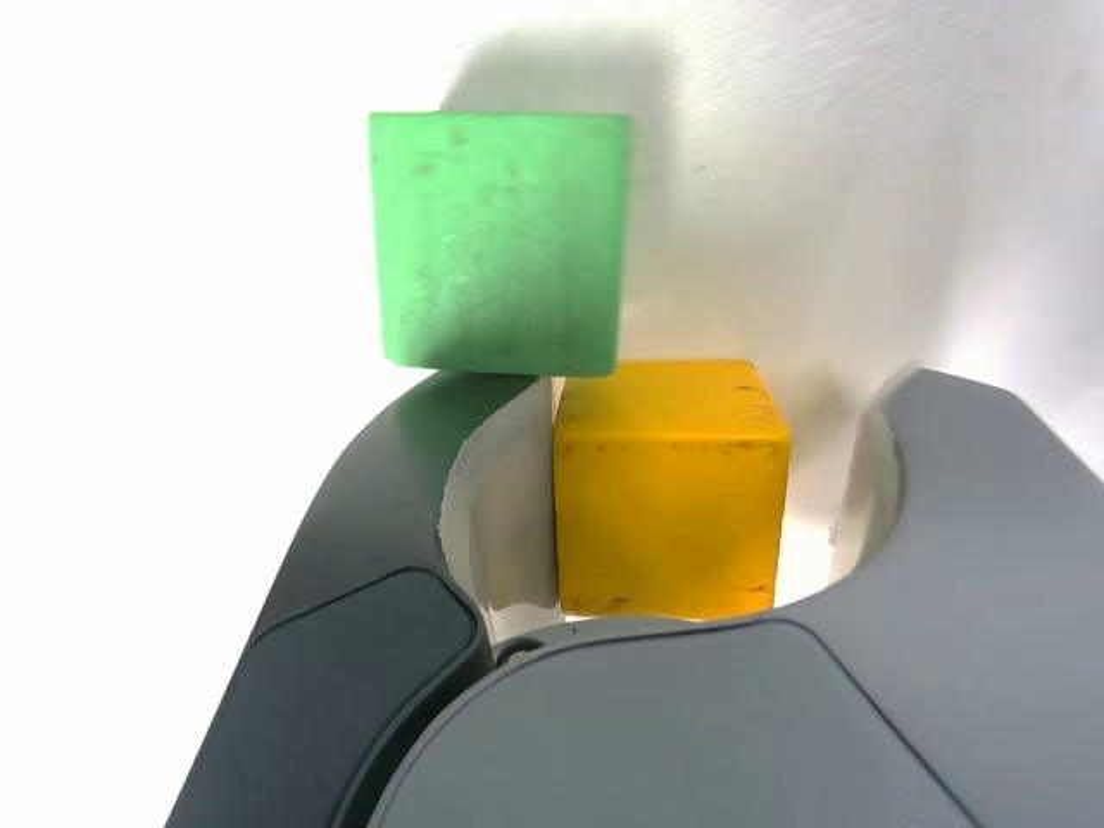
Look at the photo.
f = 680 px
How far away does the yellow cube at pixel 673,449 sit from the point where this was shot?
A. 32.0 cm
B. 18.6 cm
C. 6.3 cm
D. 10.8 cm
D

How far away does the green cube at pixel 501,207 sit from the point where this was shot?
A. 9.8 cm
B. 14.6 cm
A

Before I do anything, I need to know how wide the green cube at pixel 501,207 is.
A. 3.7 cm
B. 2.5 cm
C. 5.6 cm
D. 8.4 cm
A

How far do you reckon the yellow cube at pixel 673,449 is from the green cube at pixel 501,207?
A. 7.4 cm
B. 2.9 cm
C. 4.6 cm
C

